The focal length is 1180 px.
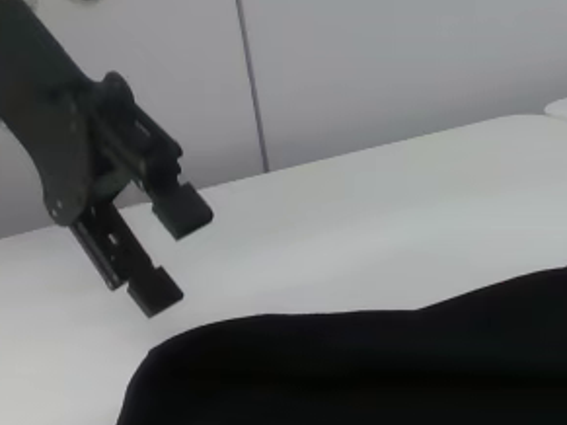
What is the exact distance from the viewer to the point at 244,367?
1.696ft

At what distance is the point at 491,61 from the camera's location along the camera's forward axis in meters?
0.974

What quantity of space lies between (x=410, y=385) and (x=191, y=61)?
18.63 inches

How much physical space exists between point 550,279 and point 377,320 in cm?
9.0

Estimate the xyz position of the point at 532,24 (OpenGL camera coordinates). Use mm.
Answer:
(209, 158, -975)

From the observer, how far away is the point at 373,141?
966mm

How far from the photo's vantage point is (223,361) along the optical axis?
0.520 m

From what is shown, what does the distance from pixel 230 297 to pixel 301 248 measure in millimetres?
76

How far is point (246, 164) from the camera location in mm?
944

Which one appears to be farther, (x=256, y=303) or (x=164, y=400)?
(x=256, y=303)

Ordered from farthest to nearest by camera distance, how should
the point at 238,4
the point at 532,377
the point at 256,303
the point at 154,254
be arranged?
1. the point at 238,4
2. the point at 154,254
3. the point at 256,303
4. the point at 532,377

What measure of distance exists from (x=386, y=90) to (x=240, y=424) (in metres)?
0.522

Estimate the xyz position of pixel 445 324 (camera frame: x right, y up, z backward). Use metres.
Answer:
(0.072, -0.050, -0.527)

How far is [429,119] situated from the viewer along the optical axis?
97.4cm

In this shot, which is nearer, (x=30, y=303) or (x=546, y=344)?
(x=546, y=344)

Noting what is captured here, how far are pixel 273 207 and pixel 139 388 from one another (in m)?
0.289

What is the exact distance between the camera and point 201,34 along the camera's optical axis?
90.6cm

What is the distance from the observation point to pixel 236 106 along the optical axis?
3.045 ft

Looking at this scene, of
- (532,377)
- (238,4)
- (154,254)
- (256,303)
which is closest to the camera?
(532,377)

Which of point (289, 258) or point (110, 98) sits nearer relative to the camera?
point (110, 98)

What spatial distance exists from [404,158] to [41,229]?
0.277 m

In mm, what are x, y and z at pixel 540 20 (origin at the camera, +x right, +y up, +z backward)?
(216, 162, -976)

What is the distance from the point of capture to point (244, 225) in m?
0.760
